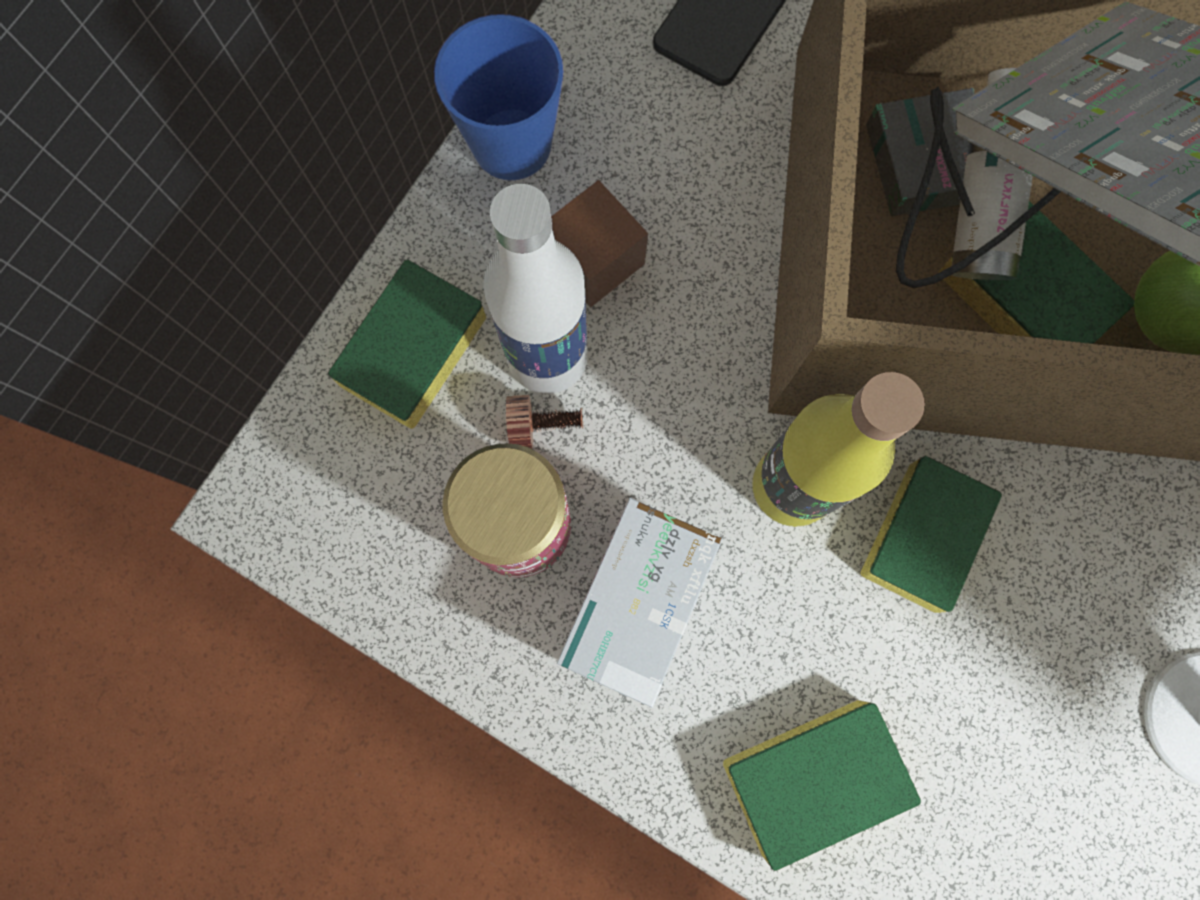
Guess how far the sponge located at (1047, 291) is from the lens. Roughly is fine. 26 in.
Report the depth value at the bolt located at (533, 422). Roughly is fine. 26 in.
Taking pixel (605, 630) as the reference, how far behind it is pixel (950, 206) in depth? Roughly is fine. 5 in.
